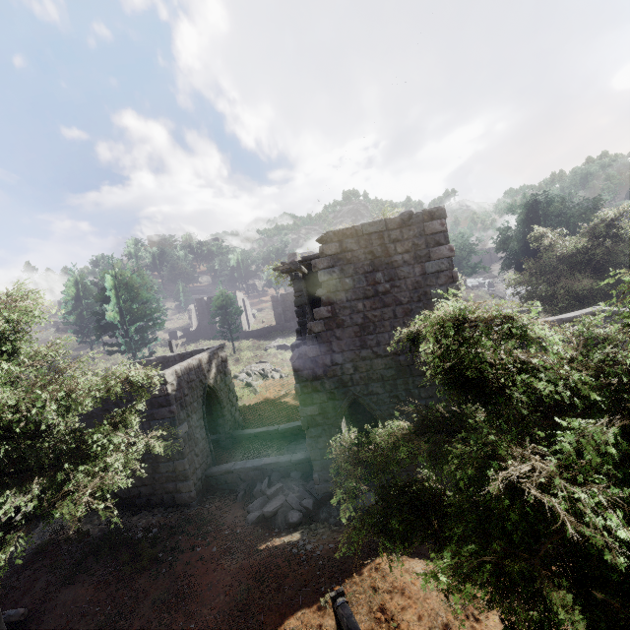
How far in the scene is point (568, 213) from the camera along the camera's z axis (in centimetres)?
2795

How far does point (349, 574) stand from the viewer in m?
8.26

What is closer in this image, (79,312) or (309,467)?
(309,467)

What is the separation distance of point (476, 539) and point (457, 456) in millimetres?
817

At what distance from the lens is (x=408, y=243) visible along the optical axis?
1038cm

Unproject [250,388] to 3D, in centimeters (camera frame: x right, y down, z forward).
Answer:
(-484, 550, 2362)

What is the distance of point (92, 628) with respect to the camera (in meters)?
7.68

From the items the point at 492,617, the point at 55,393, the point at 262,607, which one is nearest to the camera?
the point at 55,393

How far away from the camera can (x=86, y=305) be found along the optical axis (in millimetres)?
39938

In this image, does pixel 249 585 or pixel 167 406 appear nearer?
pixel 249 585

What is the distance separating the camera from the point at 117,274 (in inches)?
1041

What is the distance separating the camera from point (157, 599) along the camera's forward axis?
26.7 feet

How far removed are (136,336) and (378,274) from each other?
81.7ft

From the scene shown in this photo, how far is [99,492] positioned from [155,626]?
13.9 ft

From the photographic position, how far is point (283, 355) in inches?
1272

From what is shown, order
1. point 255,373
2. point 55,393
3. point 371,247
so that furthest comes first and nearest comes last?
point 255,373
point 371,247
point 55,393

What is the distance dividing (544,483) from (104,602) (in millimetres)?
11217

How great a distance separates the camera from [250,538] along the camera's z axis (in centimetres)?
1016

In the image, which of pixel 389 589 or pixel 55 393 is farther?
pixel 389 589

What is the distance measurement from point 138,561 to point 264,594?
4.30 m

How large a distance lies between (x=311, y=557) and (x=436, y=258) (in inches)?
384

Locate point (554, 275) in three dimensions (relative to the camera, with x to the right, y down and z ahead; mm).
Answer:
(14446, -2403, 18984)

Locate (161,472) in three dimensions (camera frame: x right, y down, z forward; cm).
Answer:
(-581, 600, 1196)
